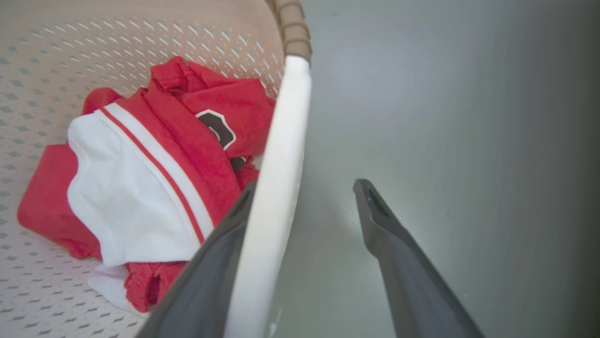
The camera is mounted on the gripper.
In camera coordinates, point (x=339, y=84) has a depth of 23.8 centimeters.
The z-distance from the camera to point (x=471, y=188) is 20.3 centimeters.
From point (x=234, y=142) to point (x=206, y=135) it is 2.1 centimeters.
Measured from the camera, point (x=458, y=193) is 20.6 centimeters away.
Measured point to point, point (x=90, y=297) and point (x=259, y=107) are 19.6 centimeters apart.
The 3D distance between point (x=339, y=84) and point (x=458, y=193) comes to 15.3 centimeters.
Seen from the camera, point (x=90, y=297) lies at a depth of 16.6 centimeters.
